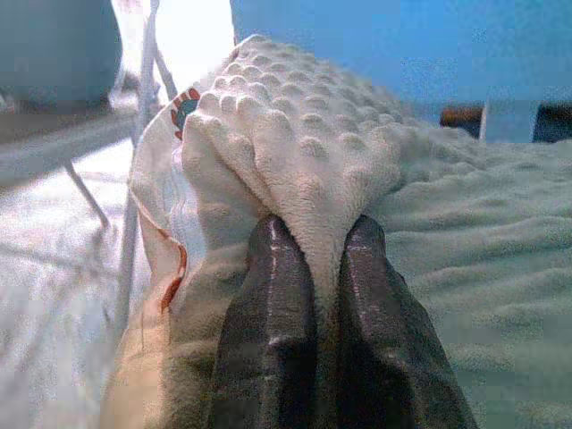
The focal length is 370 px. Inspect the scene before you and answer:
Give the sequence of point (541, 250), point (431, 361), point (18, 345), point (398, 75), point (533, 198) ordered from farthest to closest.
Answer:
point (18, 345) → point (398, 75) → point (533, 198) → point (541, 250) → point (431, 361)

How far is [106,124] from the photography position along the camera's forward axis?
534mm

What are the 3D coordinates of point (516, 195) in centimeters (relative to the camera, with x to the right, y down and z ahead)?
(8.2, -0.8, 13.2)

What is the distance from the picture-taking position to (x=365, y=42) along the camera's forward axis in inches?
12.24

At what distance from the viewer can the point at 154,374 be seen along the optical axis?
73 mm

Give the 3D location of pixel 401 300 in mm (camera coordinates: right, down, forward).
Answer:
(20, 15, 65)

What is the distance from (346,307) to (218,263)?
4.2 centimetres

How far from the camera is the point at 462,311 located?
3.50 inches

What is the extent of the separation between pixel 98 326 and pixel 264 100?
71.9cm

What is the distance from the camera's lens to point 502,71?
0.313 meters

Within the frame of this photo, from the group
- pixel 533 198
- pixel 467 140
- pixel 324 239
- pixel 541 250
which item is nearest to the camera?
pixel 324 239

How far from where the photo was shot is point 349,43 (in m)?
0.312

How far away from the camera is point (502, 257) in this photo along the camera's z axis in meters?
0.102

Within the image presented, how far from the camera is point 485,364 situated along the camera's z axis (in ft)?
0.256

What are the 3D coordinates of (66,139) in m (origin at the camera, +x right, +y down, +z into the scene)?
(-0.294, -0.102, 0.471)

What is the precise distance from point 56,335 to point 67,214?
47.9cm

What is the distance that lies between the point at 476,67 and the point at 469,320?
299mm

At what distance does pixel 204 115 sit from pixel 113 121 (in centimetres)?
48.7

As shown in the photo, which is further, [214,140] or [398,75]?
[398,75]

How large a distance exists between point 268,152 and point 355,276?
0.050 m

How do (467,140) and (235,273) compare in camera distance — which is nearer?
(235,273)

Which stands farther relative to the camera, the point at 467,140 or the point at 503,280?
the point at 467,140

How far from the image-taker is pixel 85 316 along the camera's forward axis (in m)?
0.732
